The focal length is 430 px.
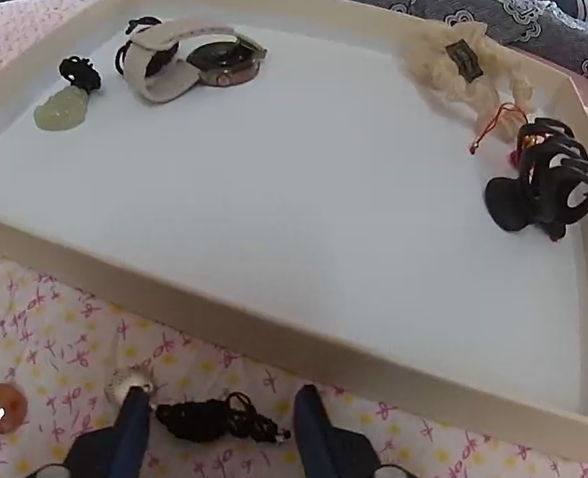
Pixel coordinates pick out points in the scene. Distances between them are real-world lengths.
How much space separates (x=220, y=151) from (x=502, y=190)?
0.14 meters

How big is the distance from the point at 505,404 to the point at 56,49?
295mm

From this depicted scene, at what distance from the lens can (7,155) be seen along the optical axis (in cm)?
19.3

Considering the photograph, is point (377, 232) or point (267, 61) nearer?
point (377, 232)

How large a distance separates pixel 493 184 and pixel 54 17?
0.39m

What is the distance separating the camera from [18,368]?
12.4 centimetres

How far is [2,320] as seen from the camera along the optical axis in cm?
13.5

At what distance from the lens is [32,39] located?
0.958 feet

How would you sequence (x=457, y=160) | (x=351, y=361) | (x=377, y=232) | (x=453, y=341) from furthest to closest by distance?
1. (x=457, y=160)
2. (x=377, y=232)
3. (x=453, y=341)
4. (x=351, y=361)

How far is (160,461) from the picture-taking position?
0.371ft

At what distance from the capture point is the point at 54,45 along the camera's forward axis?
22.6 cm

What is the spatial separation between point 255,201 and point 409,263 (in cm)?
6.8

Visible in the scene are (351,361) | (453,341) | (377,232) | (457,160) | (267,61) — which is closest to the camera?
(351,361)

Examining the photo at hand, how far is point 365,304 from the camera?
15.4 cm

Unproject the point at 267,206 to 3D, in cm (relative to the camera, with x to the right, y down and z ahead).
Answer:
(-1.1, -1.3, 17.8)

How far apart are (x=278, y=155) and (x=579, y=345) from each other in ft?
0.53

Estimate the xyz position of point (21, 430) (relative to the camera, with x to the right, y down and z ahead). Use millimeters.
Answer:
(-89, 63, 111)

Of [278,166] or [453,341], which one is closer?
[453,341]

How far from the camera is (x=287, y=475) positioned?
115 millimetres

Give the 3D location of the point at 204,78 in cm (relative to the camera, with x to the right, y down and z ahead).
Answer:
(-4.7, -9.1, 22.8)

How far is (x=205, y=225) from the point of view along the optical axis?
0.558 ft

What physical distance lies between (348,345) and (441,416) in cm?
4.7
